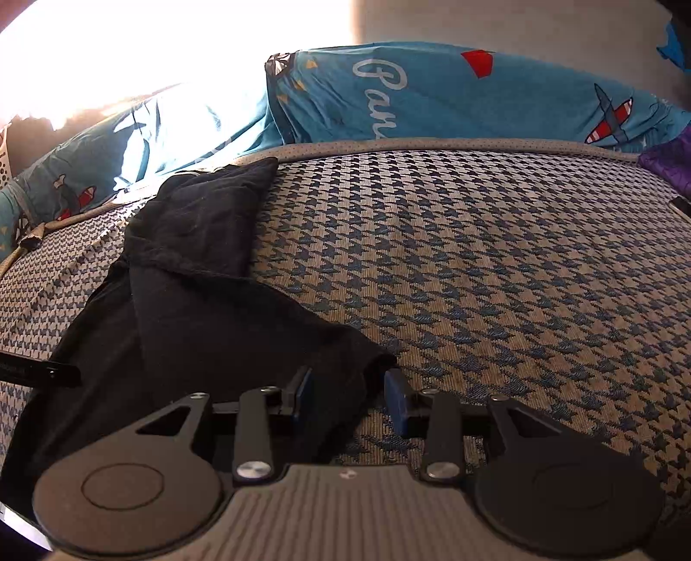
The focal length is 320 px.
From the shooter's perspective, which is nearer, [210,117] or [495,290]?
[495,290]

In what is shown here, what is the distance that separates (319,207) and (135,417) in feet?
0.887

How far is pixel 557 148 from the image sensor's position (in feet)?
1.366

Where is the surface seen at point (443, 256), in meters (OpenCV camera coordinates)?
(0.082, -0.037, 0.265)

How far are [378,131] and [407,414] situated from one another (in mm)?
479

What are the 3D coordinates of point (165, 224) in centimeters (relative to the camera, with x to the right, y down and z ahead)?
(-21.2, -8.8, 32.7)

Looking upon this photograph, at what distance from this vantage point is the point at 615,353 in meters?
0.166

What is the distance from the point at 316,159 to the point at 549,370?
40.9 cm

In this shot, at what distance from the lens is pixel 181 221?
1.056ft

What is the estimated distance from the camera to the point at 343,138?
0.460m

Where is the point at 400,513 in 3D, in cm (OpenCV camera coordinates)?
(0.9, 3.6, 4.5)

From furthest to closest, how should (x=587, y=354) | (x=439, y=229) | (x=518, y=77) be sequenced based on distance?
(x=518, y=77), (x=439, y=229), (x=587, y=354)

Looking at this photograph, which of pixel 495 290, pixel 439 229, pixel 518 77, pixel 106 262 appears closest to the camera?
pixel 495 290

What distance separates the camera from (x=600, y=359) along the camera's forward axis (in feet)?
0.544

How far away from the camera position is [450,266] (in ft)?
0.838

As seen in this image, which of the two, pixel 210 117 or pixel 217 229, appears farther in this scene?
pixel 210 117

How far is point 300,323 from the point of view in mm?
216

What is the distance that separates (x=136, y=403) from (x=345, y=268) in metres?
0.197

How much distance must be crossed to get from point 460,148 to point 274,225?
309mm

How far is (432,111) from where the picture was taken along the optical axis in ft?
1.428

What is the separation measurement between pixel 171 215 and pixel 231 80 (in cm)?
27.0

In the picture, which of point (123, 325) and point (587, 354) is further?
point (123, 325)

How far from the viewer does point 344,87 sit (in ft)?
1.384
